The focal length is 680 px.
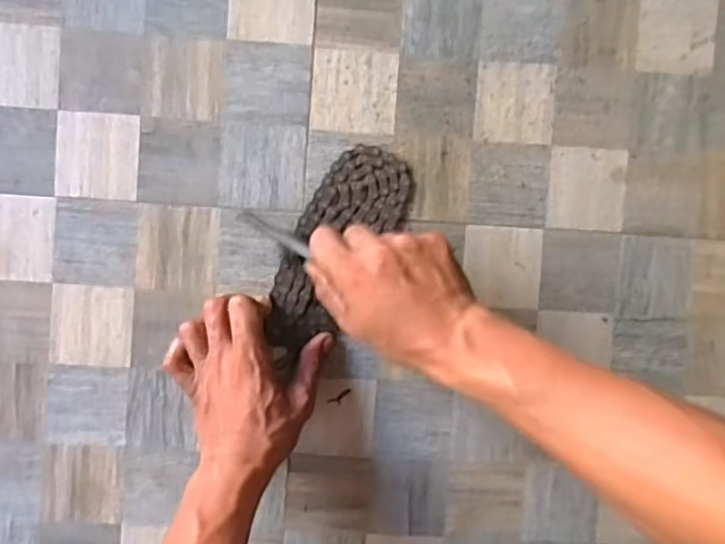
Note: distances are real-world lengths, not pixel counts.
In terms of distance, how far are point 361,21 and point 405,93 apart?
0.068 m

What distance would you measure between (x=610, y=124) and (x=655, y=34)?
8.3 cm

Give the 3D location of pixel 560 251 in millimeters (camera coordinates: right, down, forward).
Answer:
(165, -17, 577)

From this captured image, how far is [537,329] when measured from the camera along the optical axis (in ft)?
1.896

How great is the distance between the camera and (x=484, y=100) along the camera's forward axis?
56.0 centimetres

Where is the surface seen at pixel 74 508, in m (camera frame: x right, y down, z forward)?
(-0.237, 0.194, 0.555)

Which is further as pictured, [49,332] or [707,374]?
[707,374]

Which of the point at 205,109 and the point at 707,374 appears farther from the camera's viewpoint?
the point at 707,374

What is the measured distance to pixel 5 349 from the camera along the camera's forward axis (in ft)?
1.760

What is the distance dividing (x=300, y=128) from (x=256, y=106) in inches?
1.54

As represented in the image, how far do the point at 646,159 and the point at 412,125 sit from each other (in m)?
0.199

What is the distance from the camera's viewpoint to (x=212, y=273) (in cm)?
55.1

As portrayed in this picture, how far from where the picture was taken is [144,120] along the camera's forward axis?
21.00 inches

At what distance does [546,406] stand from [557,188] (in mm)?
222

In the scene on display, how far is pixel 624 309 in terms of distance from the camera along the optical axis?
0.587 meters

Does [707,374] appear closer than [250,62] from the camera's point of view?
No

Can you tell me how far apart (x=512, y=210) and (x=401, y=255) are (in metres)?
0.145

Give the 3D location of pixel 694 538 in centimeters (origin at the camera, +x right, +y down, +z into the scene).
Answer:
(17.1, 13.8, 36.6)

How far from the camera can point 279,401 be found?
504 millimetres

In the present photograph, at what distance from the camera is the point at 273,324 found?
0.551m

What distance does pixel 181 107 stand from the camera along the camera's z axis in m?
0.536
